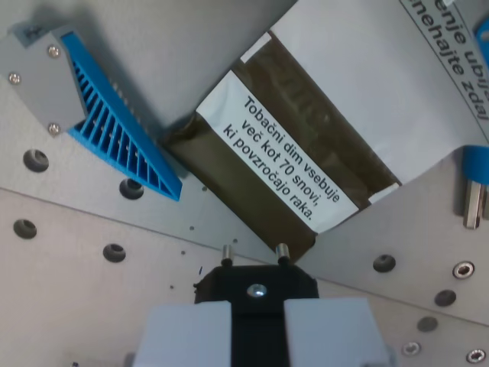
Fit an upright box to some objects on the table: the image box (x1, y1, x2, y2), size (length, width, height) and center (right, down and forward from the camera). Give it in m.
- brown tobacco pouch: [164, 33, 400, 261]; [0.135, 0.102, 0.015]; [0.026, -0.017, 0.329] m

